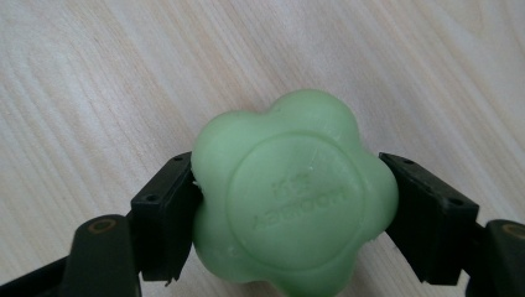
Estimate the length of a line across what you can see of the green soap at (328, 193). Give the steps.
Actual span ≈ 5.5 cm
Opposite edges: (203, 193), (396, 193)
Apparent span = 396 - 203 = 193 px
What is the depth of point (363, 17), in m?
0.115
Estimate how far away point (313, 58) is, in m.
0.114
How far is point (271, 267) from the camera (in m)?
0.069
